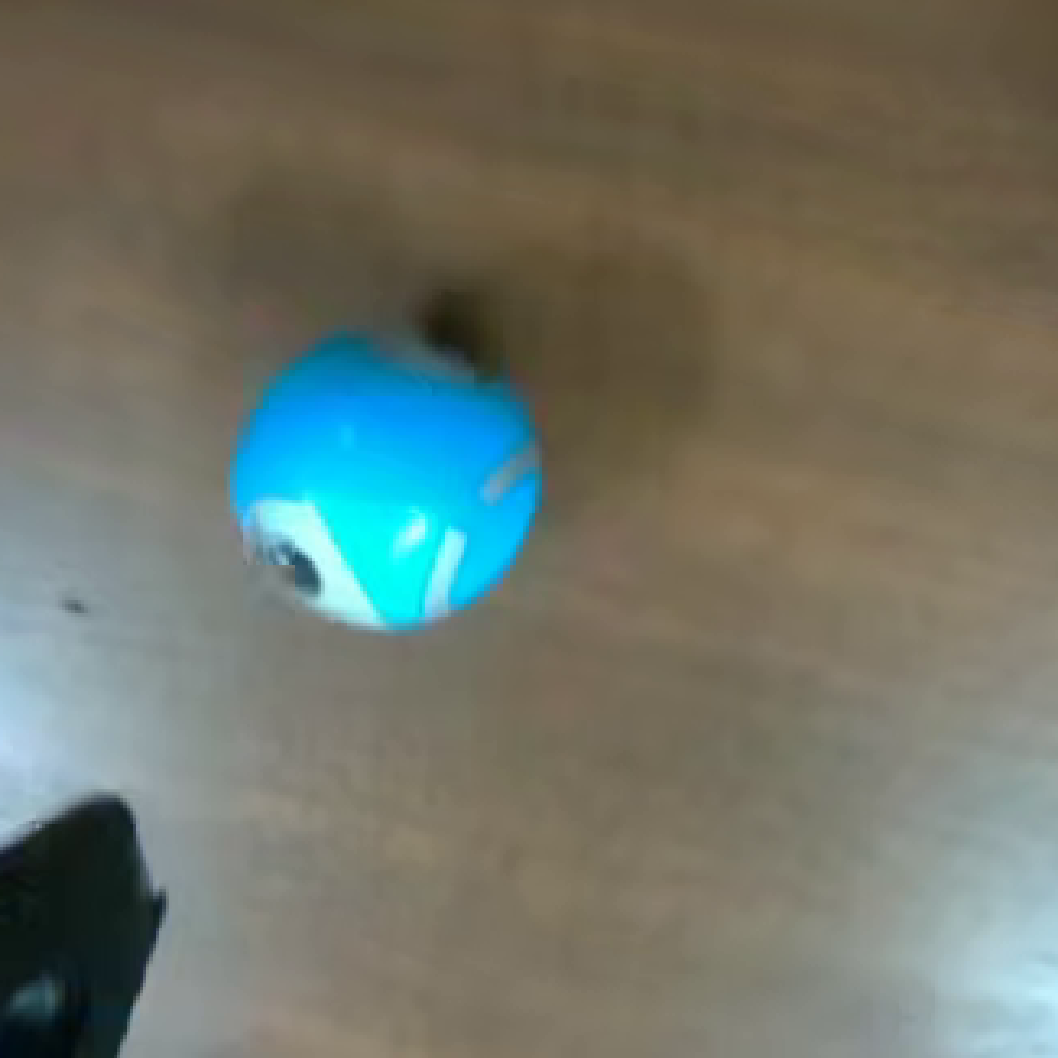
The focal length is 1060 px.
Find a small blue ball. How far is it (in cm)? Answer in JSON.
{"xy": [391, 488], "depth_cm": 19.2}
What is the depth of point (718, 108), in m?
0.235
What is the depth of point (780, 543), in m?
0.249
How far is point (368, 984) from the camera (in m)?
0.270
